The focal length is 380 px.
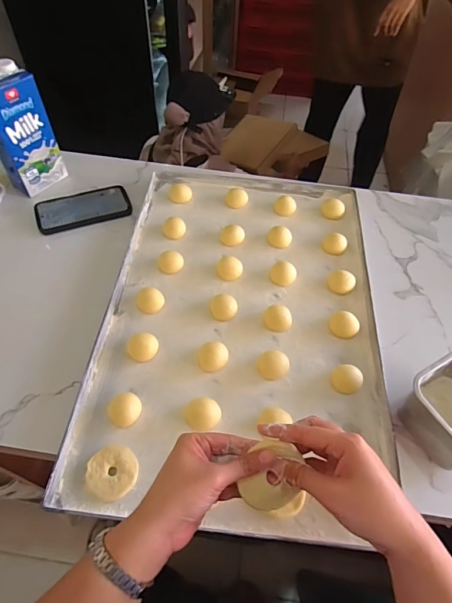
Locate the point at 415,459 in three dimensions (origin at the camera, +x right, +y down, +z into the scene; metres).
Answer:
(0.241, 0.201, 0.483)

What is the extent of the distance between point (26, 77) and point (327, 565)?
1213mm

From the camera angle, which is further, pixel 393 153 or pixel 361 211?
pixel 393 153

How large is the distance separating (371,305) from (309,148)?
111.9 centimetres

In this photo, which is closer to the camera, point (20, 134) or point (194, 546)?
point (20, 134)

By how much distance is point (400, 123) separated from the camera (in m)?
1.794

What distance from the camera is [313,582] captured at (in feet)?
3.307

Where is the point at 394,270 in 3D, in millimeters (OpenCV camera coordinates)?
(294, -54, 663)

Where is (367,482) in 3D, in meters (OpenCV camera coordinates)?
(0.112, 0.142, 0.299)

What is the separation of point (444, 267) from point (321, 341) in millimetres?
289

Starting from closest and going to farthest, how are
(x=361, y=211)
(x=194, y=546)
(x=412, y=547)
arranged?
(x=412, y=547), (x=361, y=211), (x=194, y=546)

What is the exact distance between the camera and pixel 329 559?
0.950 m

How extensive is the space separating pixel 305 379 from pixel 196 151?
882 millimetres

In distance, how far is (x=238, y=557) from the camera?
41.48 inches

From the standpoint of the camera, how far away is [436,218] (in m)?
0.747

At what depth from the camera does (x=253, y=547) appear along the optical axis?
1.054 metres

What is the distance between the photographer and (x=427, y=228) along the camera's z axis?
731 mm

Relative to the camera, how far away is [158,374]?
1.765 feet

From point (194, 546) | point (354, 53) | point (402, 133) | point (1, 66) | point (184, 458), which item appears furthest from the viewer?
point (402, 133)

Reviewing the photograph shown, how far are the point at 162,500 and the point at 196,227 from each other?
0.491 meters

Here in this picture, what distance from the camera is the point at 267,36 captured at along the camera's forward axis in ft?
7.620

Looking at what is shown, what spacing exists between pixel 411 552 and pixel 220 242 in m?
0.520

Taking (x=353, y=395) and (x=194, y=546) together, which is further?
(x=194, y=546)
